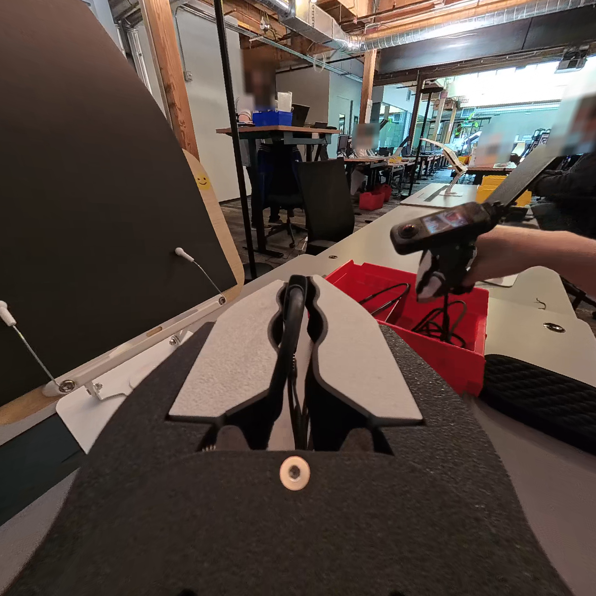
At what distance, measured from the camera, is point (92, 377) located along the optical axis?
252 millimetres

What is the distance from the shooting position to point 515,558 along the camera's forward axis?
1.66 inches

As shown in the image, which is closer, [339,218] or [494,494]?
[494,494]

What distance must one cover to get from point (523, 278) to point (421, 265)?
25.29 inches

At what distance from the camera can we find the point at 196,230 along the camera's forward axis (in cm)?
36.5

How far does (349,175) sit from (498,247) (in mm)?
4630

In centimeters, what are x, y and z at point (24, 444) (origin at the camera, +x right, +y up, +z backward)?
(-35.9, -19.3, -32.9)

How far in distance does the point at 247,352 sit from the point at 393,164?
5.668 metres

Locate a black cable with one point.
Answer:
[291, 325]

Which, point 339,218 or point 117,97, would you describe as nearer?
point 117,97

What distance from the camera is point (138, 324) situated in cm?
29.9

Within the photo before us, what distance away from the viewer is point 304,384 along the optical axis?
1.348ft

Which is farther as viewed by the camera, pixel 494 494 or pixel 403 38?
pixel 403 38

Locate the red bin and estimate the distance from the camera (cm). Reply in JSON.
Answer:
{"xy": [451, 358], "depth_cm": 34.8}

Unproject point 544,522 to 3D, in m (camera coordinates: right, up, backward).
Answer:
(0.255, -0.232, -0.259)

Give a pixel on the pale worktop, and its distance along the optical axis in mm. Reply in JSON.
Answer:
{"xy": [532, 325], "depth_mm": 543}

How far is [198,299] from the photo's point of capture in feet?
1.174

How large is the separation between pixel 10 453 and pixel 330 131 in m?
3.164

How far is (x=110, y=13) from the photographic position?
9.074 ft

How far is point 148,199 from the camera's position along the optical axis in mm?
321
